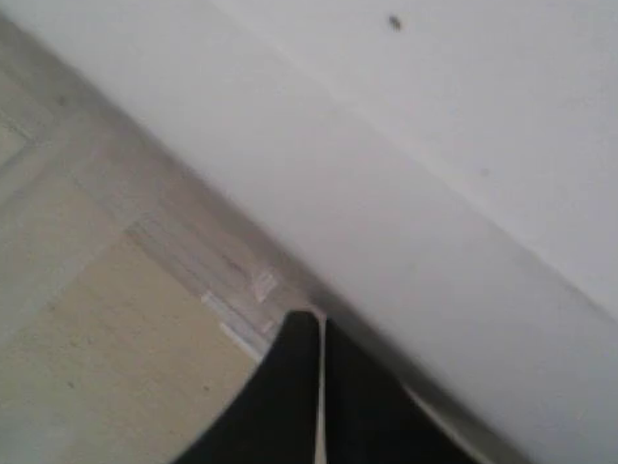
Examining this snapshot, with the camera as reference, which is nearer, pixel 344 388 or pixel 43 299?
pixel 344 388

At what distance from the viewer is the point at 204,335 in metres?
0.30

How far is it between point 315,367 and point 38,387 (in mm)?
237

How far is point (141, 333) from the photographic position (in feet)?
1.00

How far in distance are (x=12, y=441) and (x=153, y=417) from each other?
59mm

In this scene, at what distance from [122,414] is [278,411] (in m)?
0.23

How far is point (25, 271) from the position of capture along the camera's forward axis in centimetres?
31.4

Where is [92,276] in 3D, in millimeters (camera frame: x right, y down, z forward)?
(-102, 21, 312)

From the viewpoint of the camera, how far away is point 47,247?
0.32 m

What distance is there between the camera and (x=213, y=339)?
0.30 metres

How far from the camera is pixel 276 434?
79 mm

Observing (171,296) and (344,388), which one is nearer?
(344,388)

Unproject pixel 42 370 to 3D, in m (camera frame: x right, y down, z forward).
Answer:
(-0.118, 0.061, 0.299)

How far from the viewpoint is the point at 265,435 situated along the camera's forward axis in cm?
7.8

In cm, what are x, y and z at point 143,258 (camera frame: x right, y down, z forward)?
(-7.9, 1.2, 31.4)

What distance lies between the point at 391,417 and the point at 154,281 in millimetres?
244

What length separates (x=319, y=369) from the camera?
10.2cm

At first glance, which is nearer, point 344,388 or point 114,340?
point 344,388

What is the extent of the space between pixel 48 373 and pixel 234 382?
0.268 ft

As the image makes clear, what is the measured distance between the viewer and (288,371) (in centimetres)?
9.4
